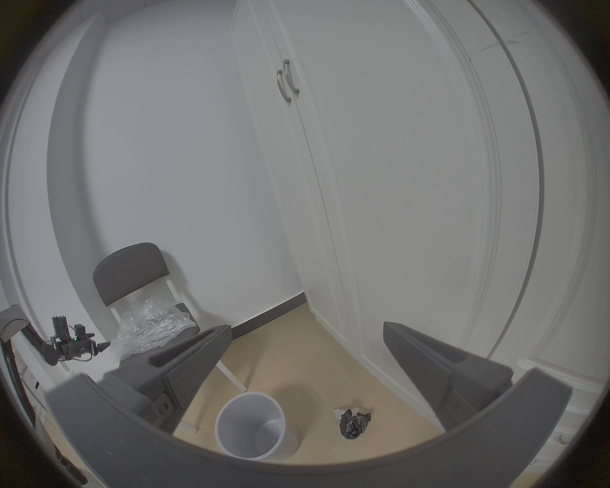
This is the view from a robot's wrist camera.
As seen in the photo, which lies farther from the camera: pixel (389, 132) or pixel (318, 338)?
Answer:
pixel (318, 338)
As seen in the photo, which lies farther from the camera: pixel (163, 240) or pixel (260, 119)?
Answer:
pixel (163, 240)
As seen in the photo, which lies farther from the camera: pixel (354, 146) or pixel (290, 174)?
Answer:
pixel (290, 174)
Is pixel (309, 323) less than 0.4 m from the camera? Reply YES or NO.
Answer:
NO.
